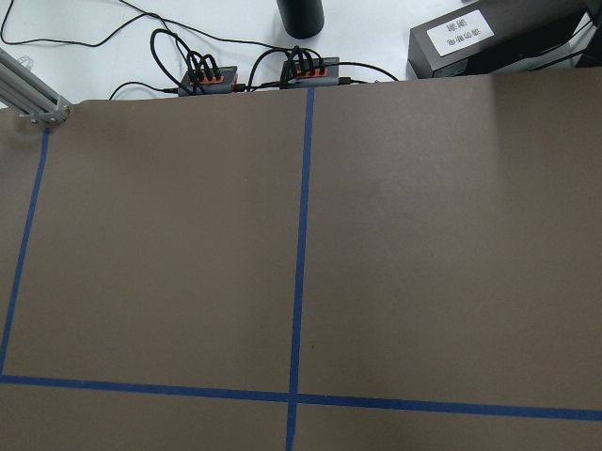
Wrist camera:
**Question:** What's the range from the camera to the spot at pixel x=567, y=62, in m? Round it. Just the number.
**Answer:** 0.64

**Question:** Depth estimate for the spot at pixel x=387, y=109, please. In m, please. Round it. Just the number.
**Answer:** 0.57

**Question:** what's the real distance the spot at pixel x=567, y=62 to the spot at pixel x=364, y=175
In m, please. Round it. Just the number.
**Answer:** 0.38

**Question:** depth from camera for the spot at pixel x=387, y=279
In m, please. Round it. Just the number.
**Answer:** 0.51

